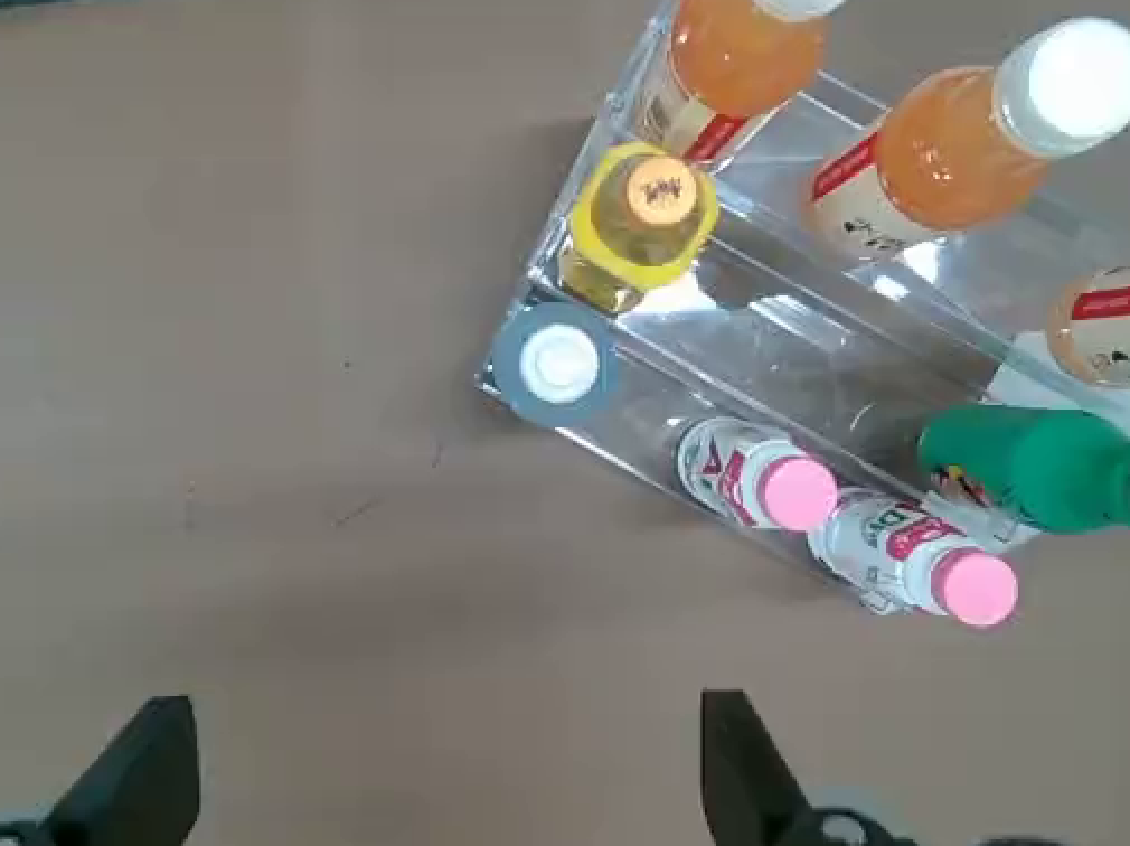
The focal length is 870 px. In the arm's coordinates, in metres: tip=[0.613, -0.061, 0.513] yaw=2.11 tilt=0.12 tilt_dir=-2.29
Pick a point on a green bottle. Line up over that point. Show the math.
Green bottle: at (1066, 471)
Spot straight below the gripper: (520, 466)
Error right in the picture: about 0.272 m
Error up in the picture: about 0.014 m
Picture right, in the arm's axes = (cos(yaw), sin(yaw)) = (cos(2.11), sin(2.11)) = (-0.513, 0.858)
Picture up, in the arm's axes = (-sin(yaw), cos(yaw)) = (-0.858, -0.513)
Move = error right * picture right + error up * picture up = 0.272 * (-0.513, 0.858) + 0.014 * (-0.858, -0.513) = (-0.152, 0.226) m
New position = tip + move = (0.613, -0.061) + (-0.152, 0.226) = (0.461, 0.165) m
Length of the move = sqrt((-0.152)^2 + 0.226^2) = 0.272 m
Lined up before the move (within 0.02 m)? 0.272 >= 0.02, so no
